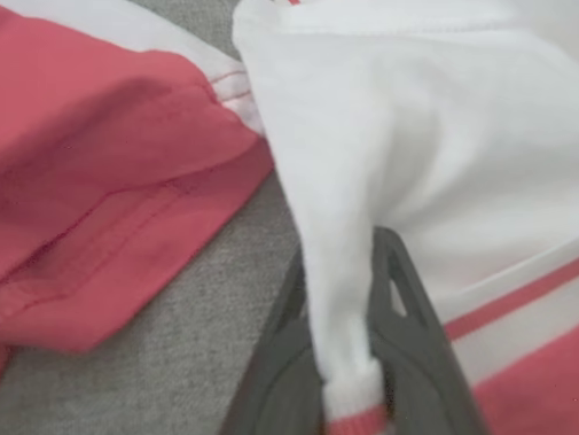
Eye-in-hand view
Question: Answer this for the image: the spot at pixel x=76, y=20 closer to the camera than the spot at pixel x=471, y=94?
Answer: no

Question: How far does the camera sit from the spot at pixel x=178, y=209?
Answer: 12.7 cm

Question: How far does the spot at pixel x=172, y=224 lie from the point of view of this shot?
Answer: 12.6 cm

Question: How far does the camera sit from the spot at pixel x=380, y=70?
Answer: 12.1 cm

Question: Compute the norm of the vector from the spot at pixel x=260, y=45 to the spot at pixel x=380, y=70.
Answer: 2.8 cm

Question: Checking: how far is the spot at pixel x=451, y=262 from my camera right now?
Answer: 11.4 cm

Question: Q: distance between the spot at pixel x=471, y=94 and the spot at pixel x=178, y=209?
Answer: 7.1 cm

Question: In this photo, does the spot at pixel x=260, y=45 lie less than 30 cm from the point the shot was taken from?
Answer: yes

